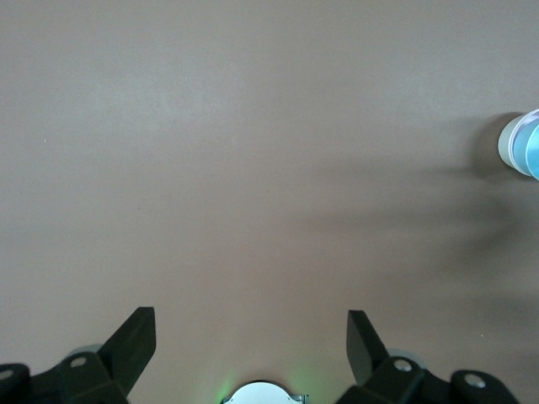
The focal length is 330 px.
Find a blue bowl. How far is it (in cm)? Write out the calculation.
Position in the image: (526, 142)
Edge pixels: (525, 125), (525, 172)
Apparent span = 172 - 125 = 47 px
Actual span ~ 7.9 cm
Distance = focal length * actual span / apparent span = 330 * 7.9 / 47 = 55.5 cm
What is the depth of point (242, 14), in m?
0.56
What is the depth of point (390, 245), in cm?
64.3
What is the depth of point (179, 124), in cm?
59.5
